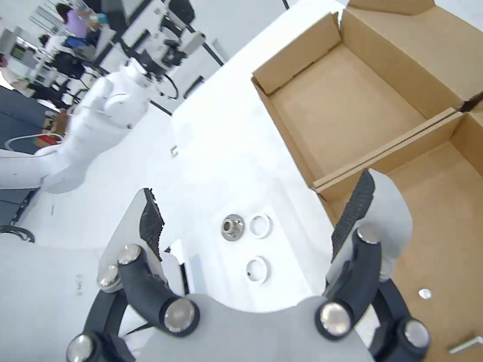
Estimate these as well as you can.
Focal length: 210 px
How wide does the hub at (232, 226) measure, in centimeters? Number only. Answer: 4.8
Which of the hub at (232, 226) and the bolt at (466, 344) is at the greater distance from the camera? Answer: hub
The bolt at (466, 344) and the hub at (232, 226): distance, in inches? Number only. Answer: 14.7
